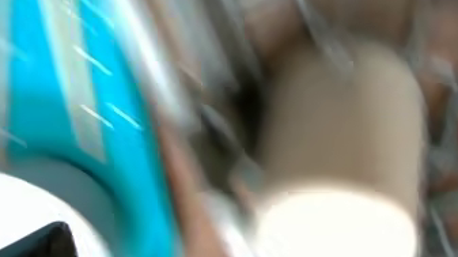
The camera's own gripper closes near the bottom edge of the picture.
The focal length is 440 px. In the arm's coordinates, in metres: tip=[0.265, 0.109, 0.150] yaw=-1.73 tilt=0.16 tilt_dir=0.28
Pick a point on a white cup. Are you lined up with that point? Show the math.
White cup: at (344, 182)
Where the gripper would land: (300, 114)
Error right in the image ~ 0.016 m
Error up in the image ~ -0.009 m
Image right, in the arm's axes = (cos(yaw), sin(yaw)) = (cos(-1.73), sin(-1.73)) = (-0.159, -0.987)
Image up, in the arm's axes = (-sin(yaw), cos(yaw)) = (0.987, -0.159)
Move = error right * image right + error up * image up = 0.016 * (-0.159, -0.987) + (-0.009) * (0.987, -0.159) = (-0.011, -0.014) m
Target = tip + move = (0.265, 0.109) + (-0.011, -0.014) = (0.254, 0.095) m
Distance to move = sqrt((-0.011)**2 + (-0.014)**2) = 0.018 m
Lined up (within 0.02 m)? 0.018 < 0.02, so yes
